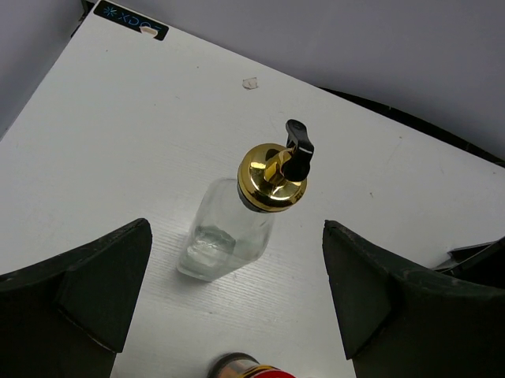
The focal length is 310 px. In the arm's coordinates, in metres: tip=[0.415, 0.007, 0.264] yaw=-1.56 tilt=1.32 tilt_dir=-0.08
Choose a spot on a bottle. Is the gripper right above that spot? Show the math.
Bottle: pixel (230, 230)
Spot straight below the gripper: (178, 288)
Offset right in the image ≈ 0.012 m
Offset up in the image ≈ 0.016 m
Image right, in the arm's axes = (cos(yaw), sin(yaw)) = (cos(-1.56), sin(-1.56)) = (0.011, -1.000)
Image up, in the arm's axes = (-sin(yaw), cos(yaw)) = (1.000, 0.011)
Move = offset right * image right + offset up * image up = 0.012 * (0.011, -1.000) + 0.016 * (1.000, 0.011) = (0.016, -0.012) m
Goal = tip + move = (0.415, 0.007) + (0.016, -0.012) = (0.431, -0.005) m
Distance to move = sqrt(0.016^2 + (-0.012)^2) = 0.02000 m
Lined up (within 0.02 m)? 0.02000 >= 0.02, so no
